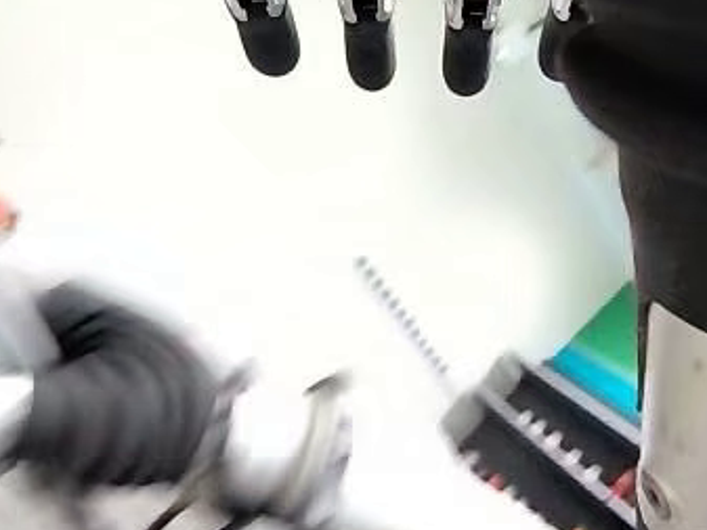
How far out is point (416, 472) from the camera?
10.00 inches

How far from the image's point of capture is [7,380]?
222 mm

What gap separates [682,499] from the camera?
0.12 metres

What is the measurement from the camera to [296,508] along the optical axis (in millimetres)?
244

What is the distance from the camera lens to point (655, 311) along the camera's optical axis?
10.3 centimetres

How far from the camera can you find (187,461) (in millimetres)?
236

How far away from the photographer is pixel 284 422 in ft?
0.81

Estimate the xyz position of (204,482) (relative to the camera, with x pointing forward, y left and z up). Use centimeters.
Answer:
(24.8, 5.4, -8.0)

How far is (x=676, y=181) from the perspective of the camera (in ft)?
0.27

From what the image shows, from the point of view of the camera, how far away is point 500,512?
10.35 inches

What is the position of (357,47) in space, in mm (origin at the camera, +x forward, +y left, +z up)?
(173, -1, 60)

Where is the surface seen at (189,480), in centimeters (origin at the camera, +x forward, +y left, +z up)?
(24.3, 5.8, -7.8)
